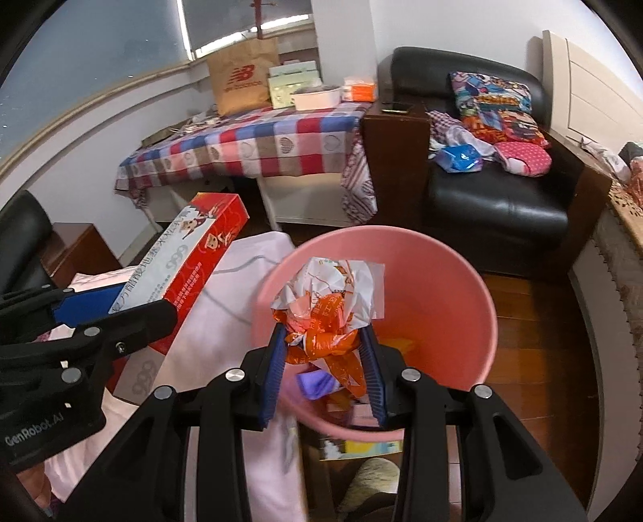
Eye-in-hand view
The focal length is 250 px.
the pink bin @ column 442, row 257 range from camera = 25.0 centimetres
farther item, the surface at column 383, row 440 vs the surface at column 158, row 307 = the surface at column 383, row 440
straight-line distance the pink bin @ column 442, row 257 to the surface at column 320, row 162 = 61.0 centimetres
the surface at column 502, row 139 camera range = 63.9 centimetres
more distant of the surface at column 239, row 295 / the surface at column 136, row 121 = the surface at column 136, row 121
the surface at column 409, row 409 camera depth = 6.5 centimetres
